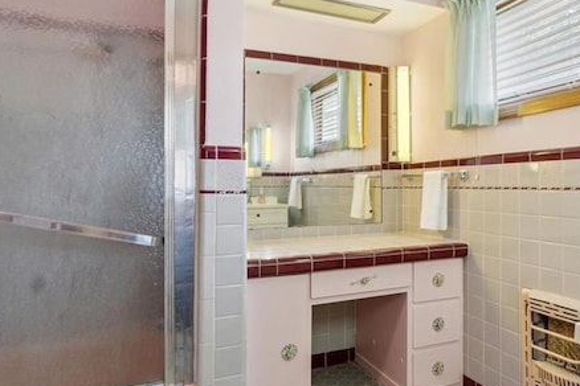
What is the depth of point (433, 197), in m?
2.199
